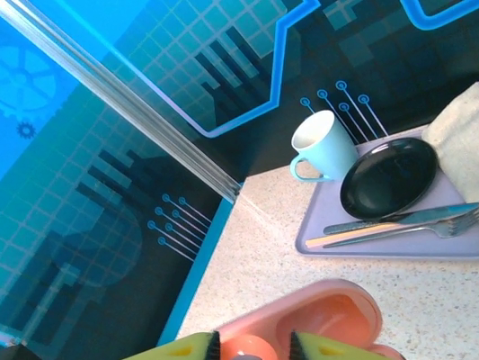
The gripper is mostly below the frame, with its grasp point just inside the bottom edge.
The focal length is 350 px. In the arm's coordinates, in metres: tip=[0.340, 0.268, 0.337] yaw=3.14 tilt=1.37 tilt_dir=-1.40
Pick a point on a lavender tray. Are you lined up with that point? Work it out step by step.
Lavender tray: pixel (421, 245)
Where the gripper would land if lowered straight down: (254, 350)
Offset right in the picture ≈ 0.009 m
Offset up in the picture ≈ 0.264 m
Picture right, in the arm's axes = (cos(yaw), sin(yaw)) = (cos(3.14), sin(3.14)) = (-1.000, 0.002)
Picture up, in the arm's axes = (-sin(yaw), cos(yaw)) = (-0.002, -1.000)
Move = offset right × picture right + offset up × picture up = 0.009 × (-1.000, 0.002) + 0.264 × (-0.002, -1.000) = (-0.010, -0.264) m
Goal = tip + move = (0.340, 0.268) + (-0.010, -0.264) = (0.330, 0.004) m
Length of the move = √((-0.010)² + (-0.264)²) = 0.264 m
Lined up (within 0.02 m)? 0.264 ≥ 0.02, so no
